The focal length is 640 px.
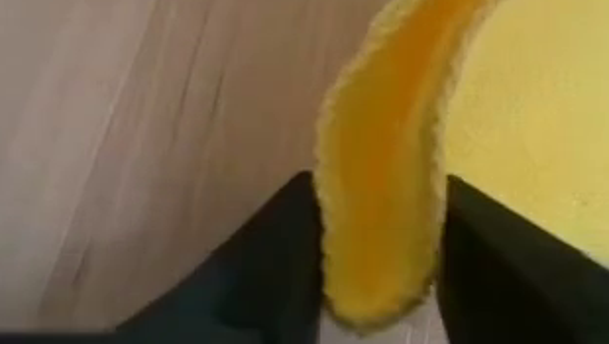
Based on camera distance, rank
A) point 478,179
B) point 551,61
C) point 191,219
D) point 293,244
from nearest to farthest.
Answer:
point 293,244
point 191,219
point 478,179
point 551,61

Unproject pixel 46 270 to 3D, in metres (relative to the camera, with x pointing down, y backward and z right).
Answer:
(0.013, -0.089, -0.035)

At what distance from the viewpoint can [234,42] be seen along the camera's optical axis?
11.3 centimetres

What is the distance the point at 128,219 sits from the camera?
0.318 ft

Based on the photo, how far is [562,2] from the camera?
0.543 ft

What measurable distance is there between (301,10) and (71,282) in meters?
0.065

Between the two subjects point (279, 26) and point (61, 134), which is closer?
point (61, 134)

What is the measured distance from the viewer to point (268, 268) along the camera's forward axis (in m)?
0.074

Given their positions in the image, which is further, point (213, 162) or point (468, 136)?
point (468, 136)

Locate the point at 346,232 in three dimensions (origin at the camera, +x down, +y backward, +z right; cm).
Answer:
(0.9, -9.7, 0.6)

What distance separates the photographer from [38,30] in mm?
91

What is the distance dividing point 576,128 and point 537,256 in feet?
0.313

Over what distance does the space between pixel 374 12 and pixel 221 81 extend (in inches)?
1.71

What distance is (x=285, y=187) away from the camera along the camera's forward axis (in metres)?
0.100

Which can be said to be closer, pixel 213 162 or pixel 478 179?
pixel 213 162

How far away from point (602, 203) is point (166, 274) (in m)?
0.114

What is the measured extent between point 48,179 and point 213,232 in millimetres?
28

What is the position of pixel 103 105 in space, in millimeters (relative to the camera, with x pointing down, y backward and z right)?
(-10, -96, -31)

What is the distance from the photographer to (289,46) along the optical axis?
12.0 cm

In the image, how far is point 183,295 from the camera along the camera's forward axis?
2.65 inches

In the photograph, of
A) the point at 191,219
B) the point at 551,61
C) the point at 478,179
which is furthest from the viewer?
the point at 551,61

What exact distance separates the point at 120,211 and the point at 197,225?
0.043 ft

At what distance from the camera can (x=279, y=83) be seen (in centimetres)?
11.8
